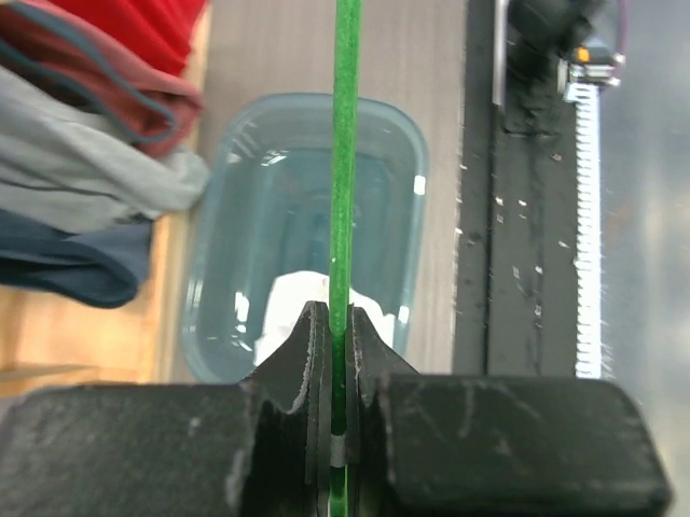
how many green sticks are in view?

Just one.

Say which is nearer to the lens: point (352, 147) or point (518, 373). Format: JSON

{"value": "point (352, 147)"}

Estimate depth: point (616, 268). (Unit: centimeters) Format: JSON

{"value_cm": 50.8}

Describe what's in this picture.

A dark gripper holds a long green stick above a translucent plastic bin with something white in it, next to a wooden box of folded fabric and a black rail on the right.

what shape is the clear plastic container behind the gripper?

It's a rectangle with rounded corners.

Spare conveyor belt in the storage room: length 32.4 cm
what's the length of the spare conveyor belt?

The spare conveyor belt is 32.4 cm long.

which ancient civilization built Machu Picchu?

The Inca

